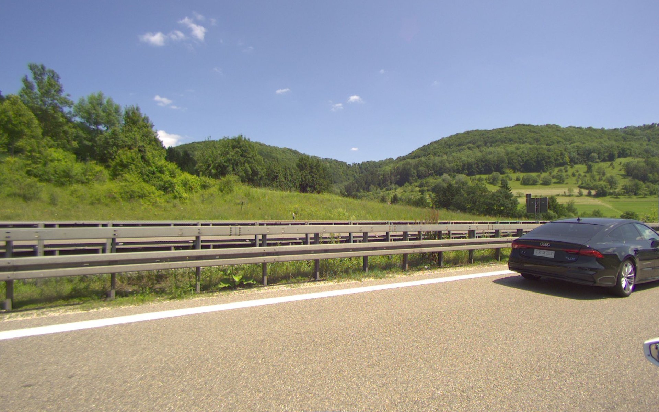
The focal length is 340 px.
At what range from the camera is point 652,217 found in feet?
62.5

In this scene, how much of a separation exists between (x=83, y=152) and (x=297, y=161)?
122ft

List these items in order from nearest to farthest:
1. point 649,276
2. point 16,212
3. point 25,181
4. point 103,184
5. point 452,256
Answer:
1. point 649,276
2. point 452,256
3. point 16,212
4. point 25,181
5. point 103,184

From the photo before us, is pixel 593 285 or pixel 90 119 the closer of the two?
pixel 593 285

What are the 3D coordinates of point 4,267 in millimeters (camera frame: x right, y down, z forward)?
(-4640, 808, 4786)

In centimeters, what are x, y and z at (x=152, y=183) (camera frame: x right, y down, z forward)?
(-1553, -210, 2925)

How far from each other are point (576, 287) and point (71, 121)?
57.3 meters

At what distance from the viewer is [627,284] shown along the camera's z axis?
699cm

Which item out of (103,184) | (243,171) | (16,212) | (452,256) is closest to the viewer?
(452,256)

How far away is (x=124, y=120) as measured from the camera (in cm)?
4484

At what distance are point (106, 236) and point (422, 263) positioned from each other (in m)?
7.42

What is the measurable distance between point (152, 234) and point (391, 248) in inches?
206

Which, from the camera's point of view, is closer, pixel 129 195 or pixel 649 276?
pixel 649 276

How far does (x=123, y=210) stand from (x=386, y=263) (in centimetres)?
2351

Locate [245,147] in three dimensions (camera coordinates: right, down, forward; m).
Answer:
(-14.71, -10.10, 57.81)

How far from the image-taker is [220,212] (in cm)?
2782

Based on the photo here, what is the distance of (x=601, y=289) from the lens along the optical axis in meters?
6.00

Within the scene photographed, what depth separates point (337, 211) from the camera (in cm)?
3354

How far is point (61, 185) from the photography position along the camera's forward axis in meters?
26.3

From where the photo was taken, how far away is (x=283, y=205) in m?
32.5

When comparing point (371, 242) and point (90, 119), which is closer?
point (371, 242)

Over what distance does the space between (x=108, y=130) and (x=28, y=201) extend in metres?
21.0

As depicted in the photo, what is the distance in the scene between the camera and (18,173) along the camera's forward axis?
23.8 meters
